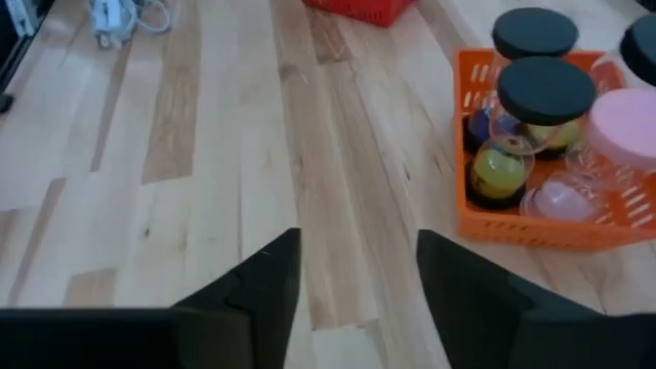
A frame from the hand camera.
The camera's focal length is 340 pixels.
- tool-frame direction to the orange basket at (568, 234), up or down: down
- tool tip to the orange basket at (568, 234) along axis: 7.7 cm
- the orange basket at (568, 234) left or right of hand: right
